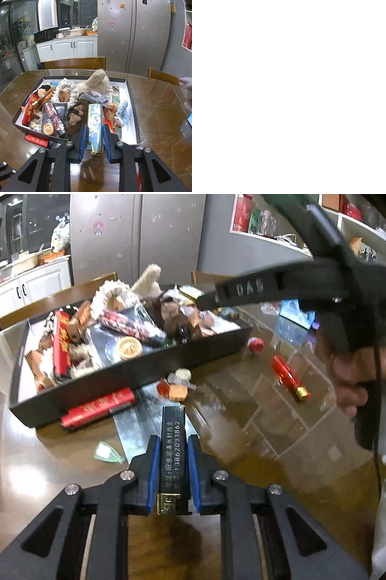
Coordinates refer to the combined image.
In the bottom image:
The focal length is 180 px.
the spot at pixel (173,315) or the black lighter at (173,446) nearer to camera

The black lighter at (173,446).

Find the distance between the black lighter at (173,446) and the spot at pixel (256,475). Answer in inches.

3.8 inches.

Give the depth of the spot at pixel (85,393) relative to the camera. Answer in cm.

14.8 centimeters.

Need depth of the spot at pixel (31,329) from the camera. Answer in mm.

212 millimeters.

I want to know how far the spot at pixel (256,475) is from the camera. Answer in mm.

150 millimeters.

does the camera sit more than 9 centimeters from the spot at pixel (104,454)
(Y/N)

Y.

